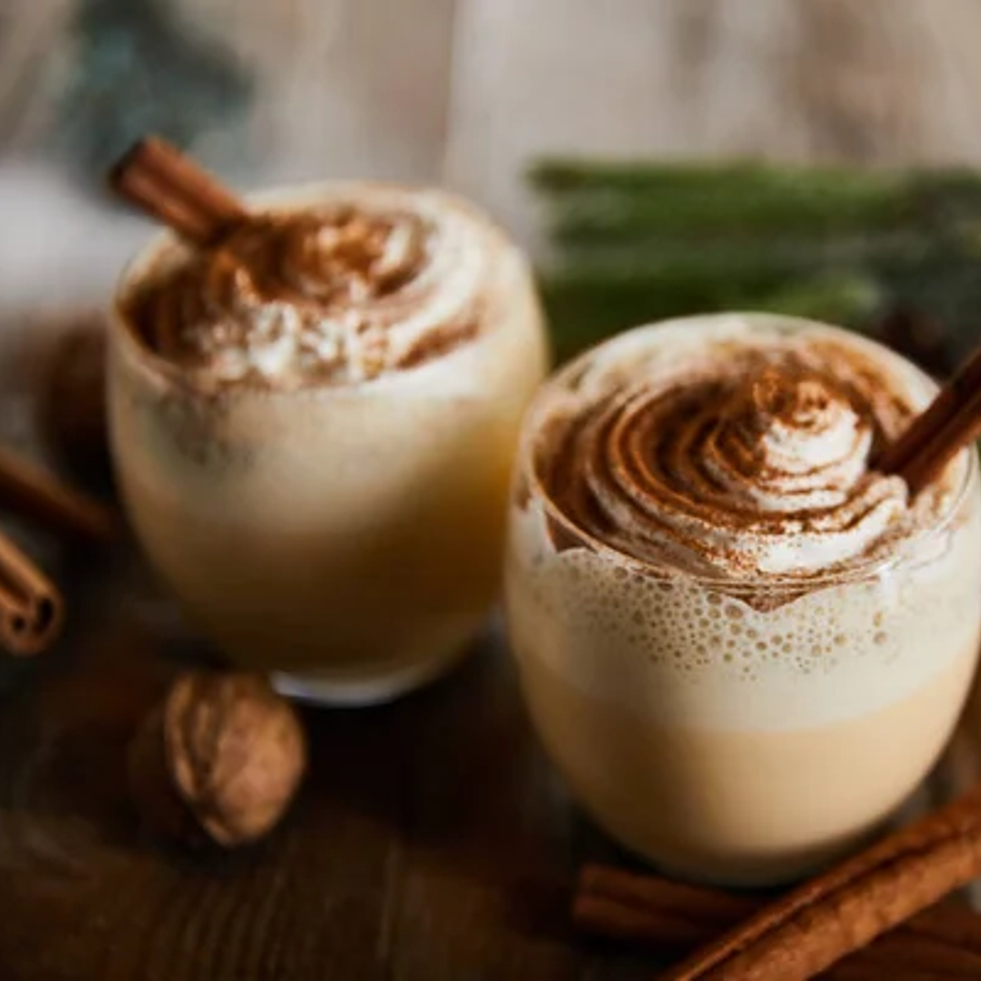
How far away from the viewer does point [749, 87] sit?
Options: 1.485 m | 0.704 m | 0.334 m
0.704 m

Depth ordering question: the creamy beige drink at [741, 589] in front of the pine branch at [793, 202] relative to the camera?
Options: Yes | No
Yes

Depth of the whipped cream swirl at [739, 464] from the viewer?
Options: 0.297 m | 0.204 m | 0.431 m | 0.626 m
0.431 m

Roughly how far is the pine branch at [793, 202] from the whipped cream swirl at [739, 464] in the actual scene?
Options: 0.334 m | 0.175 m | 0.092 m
0.175 m

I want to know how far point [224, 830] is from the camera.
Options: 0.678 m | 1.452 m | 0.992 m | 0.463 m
0.463 m

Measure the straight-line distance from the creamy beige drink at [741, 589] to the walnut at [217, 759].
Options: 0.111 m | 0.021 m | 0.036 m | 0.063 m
0.111 m

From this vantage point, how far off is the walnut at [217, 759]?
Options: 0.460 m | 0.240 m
0.460 m

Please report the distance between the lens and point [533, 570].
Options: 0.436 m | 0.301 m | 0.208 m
0.436 m

